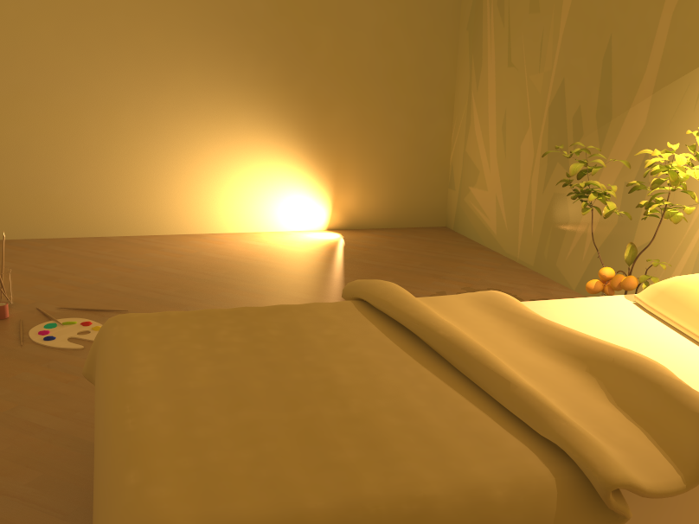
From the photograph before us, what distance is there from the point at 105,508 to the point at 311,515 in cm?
34

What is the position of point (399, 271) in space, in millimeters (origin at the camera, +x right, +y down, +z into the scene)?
(275, 55, 4233)

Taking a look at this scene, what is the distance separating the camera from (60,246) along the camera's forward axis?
14.7 feet

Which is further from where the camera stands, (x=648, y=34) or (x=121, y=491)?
(x=648, y=34)

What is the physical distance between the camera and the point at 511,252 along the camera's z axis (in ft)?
15.1

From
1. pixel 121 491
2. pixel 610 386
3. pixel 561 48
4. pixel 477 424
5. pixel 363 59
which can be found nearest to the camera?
pixel 121 491

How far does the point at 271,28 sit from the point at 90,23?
3.47ft

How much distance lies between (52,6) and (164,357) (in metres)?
3.30

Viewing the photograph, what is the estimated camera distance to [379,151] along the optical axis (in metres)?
5.18

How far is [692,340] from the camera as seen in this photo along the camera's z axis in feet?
7.12

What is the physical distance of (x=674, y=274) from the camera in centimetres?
328

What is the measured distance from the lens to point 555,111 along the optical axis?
4.09 m

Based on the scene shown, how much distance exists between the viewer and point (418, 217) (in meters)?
5.40

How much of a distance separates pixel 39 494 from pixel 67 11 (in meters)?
3.25

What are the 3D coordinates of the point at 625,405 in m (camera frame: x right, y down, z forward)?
(0.58, 0.30, 1.61)

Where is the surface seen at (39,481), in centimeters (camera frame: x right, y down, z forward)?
(-82, 58, 205)

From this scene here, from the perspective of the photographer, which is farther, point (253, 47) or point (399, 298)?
point (253, 47)

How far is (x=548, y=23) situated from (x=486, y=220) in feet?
4.23

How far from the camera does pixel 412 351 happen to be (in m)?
1.90

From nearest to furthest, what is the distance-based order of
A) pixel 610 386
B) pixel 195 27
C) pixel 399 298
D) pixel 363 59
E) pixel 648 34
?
pixel 610 386 < pixel 399 298 < pixel 648 34 < pixel 195 27 < pixel 363 59

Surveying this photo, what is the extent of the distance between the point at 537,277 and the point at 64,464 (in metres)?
2.81

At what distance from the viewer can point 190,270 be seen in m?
4.11

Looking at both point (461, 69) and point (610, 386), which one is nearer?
point (610, 386)
